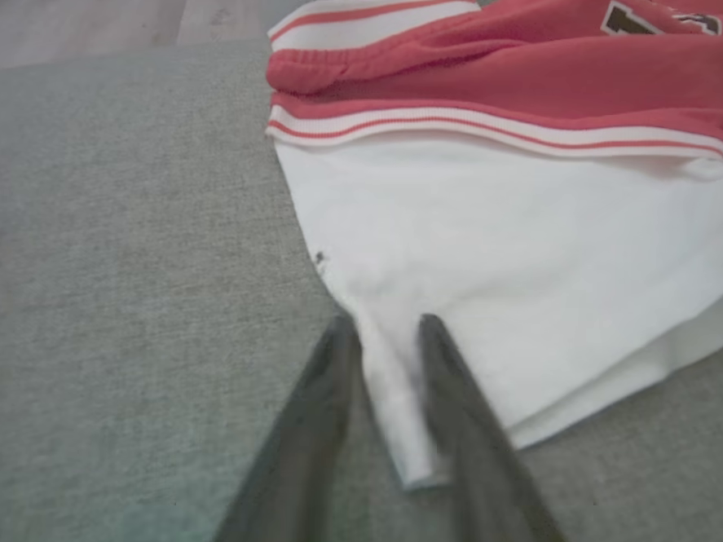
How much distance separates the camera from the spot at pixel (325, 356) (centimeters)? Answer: approx. 8.8cm
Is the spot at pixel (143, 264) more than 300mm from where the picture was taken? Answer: no
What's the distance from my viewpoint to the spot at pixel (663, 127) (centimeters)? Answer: approx. 13.0cm
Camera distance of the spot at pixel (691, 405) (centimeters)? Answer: approx. 8.7cm
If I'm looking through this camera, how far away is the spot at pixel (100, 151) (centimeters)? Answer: approx. 15.2cm
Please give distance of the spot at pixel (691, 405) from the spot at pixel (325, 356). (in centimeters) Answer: approx. 8.8cm
